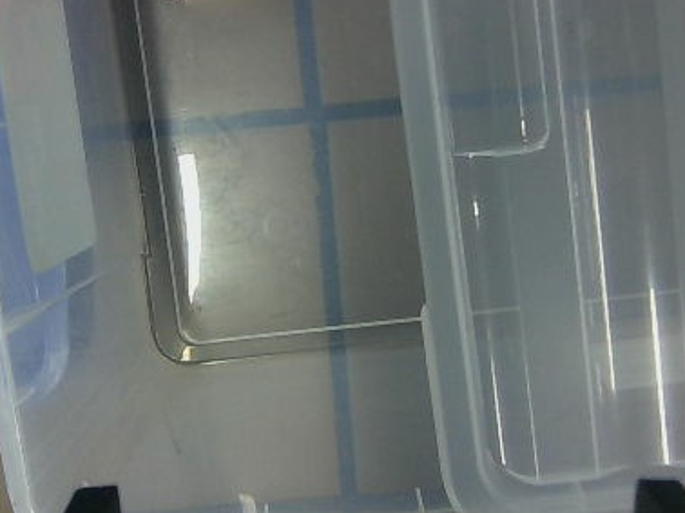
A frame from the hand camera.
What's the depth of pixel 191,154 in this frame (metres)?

0.477

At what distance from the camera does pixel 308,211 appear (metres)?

0.486

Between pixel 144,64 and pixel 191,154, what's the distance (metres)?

0.058

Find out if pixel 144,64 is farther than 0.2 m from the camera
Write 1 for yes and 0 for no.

1

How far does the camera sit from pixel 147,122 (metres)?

0.473

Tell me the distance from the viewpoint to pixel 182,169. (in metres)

0.479

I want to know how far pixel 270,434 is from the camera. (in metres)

0.509

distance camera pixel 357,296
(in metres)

0.496

